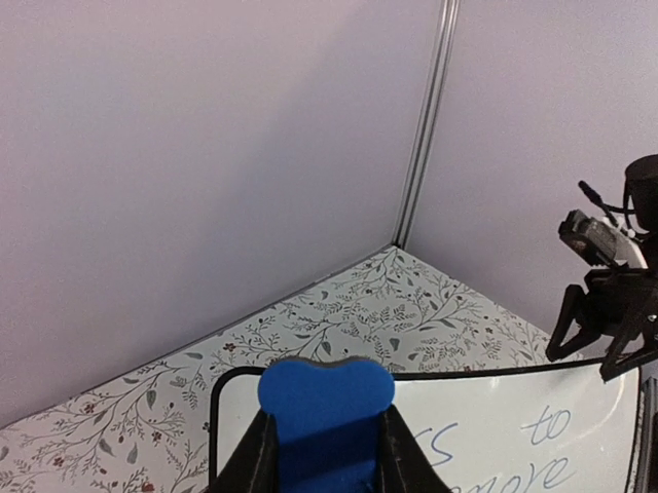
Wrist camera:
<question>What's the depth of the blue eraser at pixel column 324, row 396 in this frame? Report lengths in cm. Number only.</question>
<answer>8.6</answer>
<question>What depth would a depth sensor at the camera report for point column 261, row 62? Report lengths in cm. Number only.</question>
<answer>40.5</answer>
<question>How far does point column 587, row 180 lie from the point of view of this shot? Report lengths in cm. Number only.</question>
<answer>54.6</answer>
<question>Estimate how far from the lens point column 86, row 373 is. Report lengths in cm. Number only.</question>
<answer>39.5</answer>
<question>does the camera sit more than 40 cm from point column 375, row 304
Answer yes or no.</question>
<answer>Yes</answer>
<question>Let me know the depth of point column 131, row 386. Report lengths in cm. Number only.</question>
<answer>41.7</answer>
